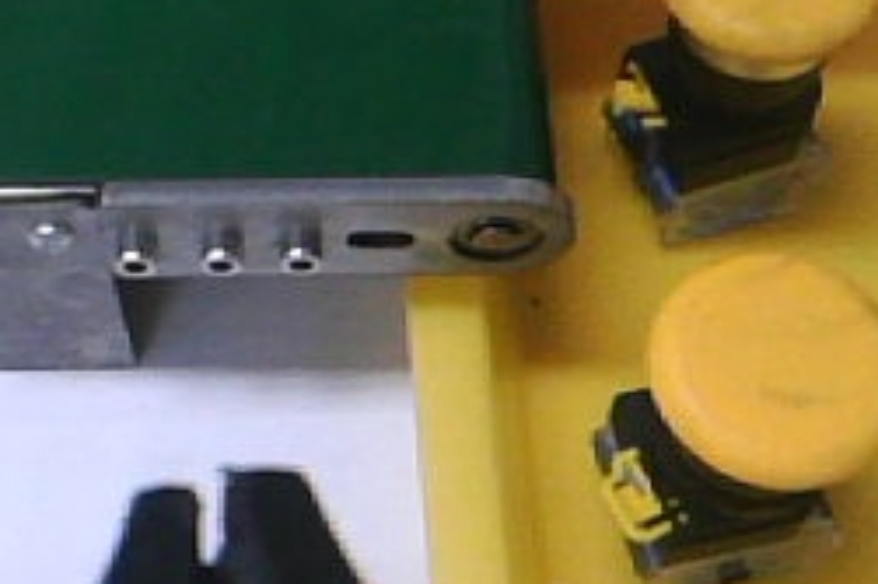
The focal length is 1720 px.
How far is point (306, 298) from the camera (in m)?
0.361
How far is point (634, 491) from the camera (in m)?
0.295
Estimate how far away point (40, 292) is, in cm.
32.2
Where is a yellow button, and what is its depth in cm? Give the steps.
Pixel: (781, 375)
Endpoints: (694, 452), (860, 287)
Apparent size = √((860 − 694)² + (452 − 287)²) = 234 px
Physical size ≈ 3.8 cm
Depth = focal length × physical size / apparent size = 1720 × 3.8 / 234 = 27.9 cm
